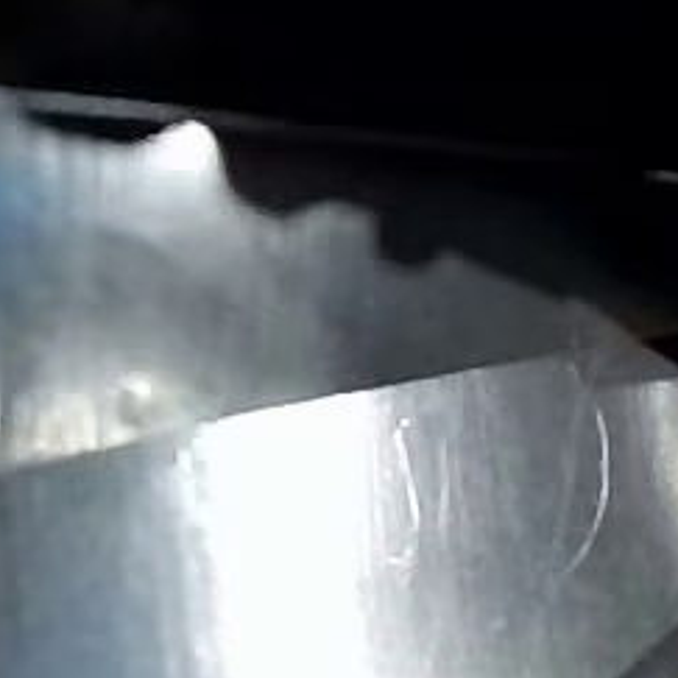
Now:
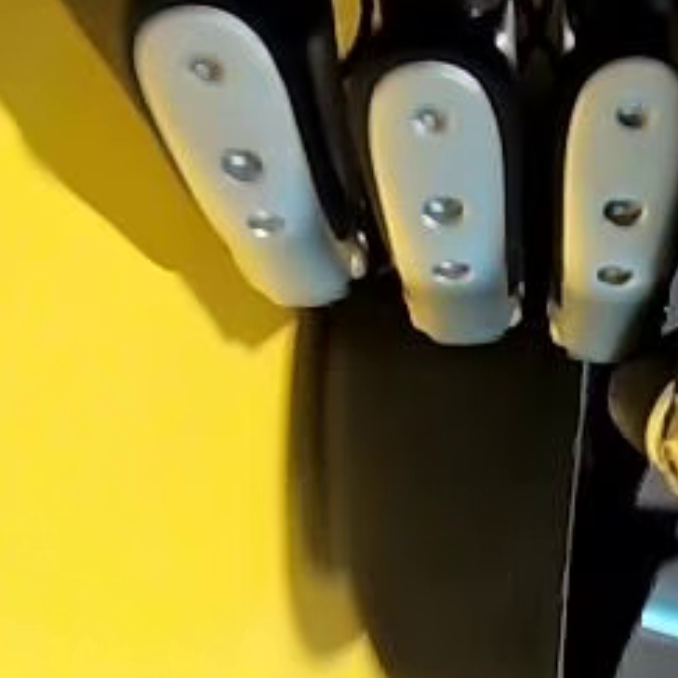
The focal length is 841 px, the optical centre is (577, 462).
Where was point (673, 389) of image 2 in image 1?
on the gripper
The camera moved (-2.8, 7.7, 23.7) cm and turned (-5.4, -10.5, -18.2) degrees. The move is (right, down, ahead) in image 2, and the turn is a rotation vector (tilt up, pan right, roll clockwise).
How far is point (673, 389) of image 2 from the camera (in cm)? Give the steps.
Same point in image 1: it moves with the camera, so can't triangulate
Depth ≈ 9.8 cm
